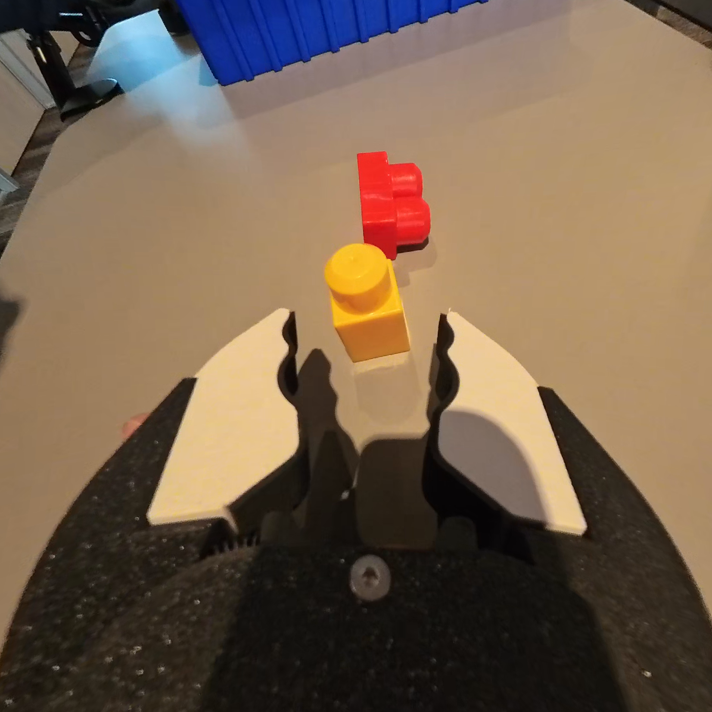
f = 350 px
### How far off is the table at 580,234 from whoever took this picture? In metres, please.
0.188

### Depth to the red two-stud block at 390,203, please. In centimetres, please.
18.7

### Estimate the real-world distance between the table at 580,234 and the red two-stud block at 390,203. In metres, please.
0.109

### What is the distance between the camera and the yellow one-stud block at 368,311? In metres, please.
0.148

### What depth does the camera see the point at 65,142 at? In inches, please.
15.0

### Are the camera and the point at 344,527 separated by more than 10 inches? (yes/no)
No.

